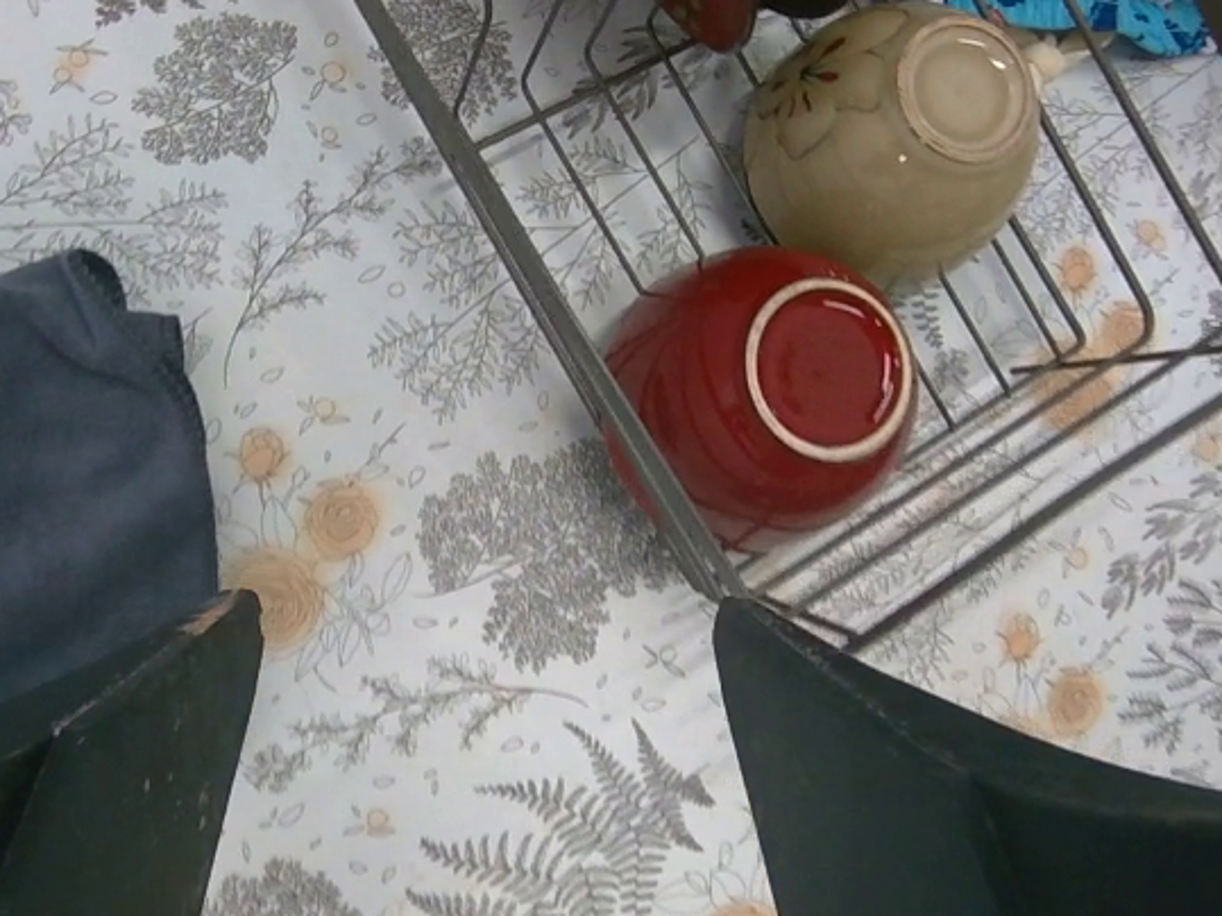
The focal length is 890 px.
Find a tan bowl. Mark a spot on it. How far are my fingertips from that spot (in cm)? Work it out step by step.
Where the fingertips would meet: pixel (486, 614), depth ≈ 14.9 cm
Tan bowl: pixel (892, 130), depth ≈ 30.5 cm
Ahead = object depth - fingertip depth = 30.5 - 14.9 = 15.6 cm
Right of the fingertips ≈ 13.9 cm
Down from the fingertips ≈ -14.8 cm
Straight-line distance = √(ahead² + right² + down²) = √(15.6² + 13.9² + (-14.8)²) = 25.6 cm
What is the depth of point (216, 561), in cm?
32.6
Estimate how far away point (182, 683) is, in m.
0.11
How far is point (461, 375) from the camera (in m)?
0.35
